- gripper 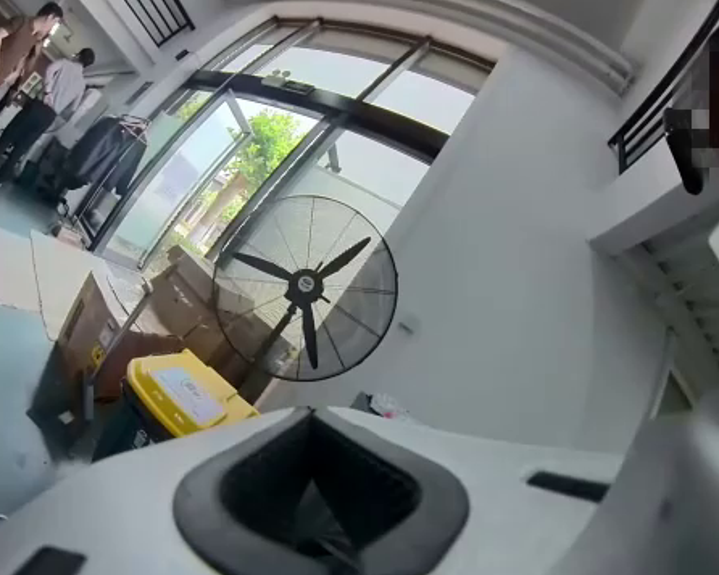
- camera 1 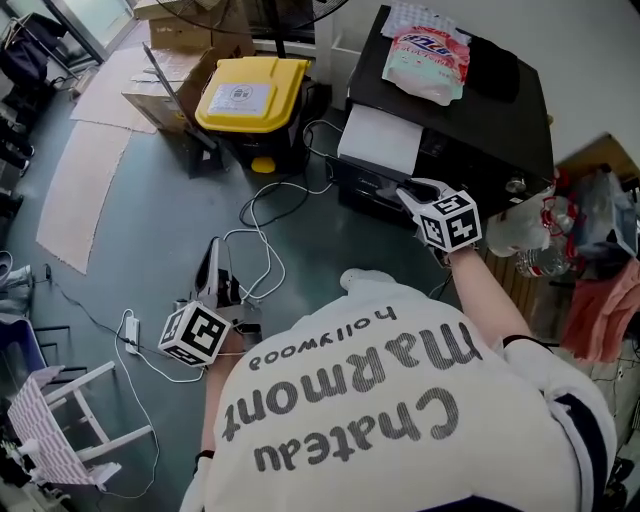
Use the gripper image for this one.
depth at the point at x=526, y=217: 1.4 m.
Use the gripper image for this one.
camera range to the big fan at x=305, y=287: 0.9 m.
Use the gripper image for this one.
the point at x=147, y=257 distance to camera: 2.3 m.
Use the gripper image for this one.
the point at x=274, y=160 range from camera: 2.5 m.
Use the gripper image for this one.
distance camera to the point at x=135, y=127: 1.7 m.
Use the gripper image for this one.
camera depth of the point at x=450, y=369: 1.2 m.
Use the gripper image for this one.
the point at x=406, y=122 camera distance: 1.9 m.
